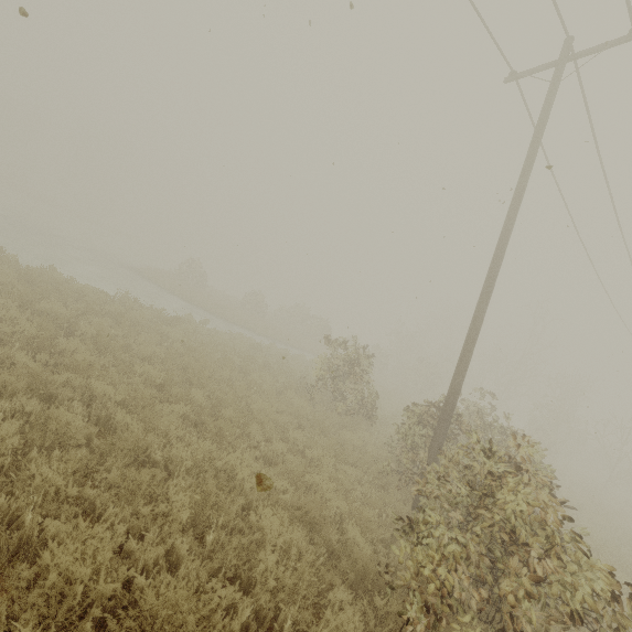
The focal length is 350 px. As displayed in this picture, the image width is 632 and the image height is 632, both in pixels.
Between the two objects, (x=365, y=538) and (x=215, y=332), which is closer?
(x=365, y=538)

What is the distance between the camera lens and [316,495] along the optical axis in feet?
19.8

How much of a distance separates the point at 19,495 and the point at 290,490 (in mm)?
3976

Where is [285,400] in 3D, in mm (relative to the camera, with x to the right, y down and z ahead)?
(-973, 2664, 10859)

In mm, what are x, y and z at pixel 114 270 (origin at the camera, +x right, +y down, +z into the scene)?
(-13216, -2904, 22819)

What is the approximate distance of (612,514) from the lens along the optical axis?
17516 mm

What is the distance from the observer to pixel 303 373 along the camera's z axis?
16653 millimetres

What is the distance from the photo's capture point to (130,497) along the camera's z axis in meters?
4.19

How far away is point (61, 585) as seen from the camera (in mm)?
2767

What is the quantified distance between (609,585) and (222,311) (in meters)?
23.6

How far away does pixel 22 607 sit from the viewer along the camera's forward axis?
2627 mm

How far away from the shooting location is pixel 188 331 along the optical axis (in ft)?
42.9

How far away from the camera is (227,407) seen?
27.0 ft

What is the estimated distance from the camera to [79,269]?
1857cm

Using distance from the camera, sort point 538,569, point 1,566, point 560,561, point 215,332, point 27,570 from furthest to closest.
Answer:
point 215,332
point 560,561
point 538,569
point 1,566
point 27,570

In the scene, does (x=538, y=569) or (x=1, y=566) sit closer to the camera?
(x=1, y=566)

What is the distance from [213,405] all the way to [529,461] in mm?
6341

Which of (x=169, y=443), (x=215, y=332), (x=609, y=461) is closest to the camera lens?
(x=169, y=443)

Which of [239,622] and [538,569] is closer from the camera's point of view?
[239,622]

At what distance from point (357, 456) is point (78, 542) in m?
6.89

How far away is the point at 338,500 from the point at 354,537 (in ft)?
3.90
